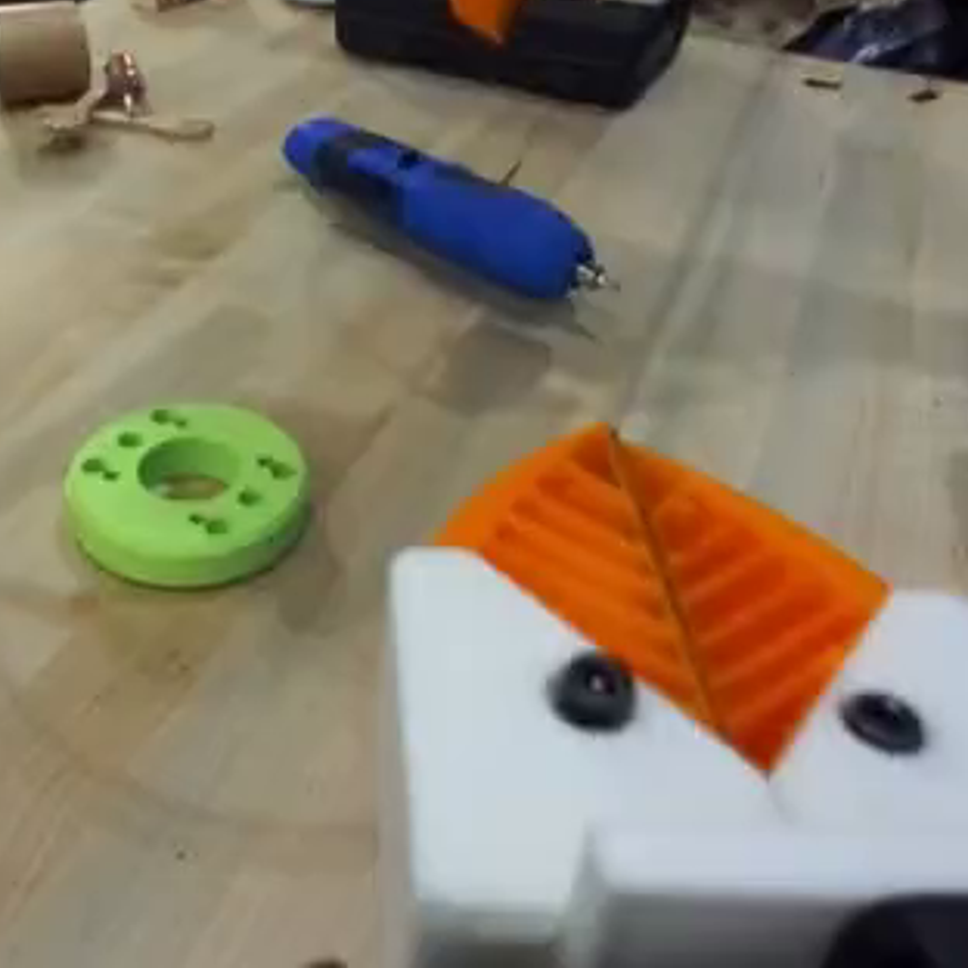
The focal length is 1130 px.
> open gripper how much for the green disc @ (184, 482)? Round it. Reply in plain English.
Roughly 3 inches.
> how far away is the green disc @ (184, 482) from the camera in this shot
Round it. Reply in plain English.
It's about 17 inches away.
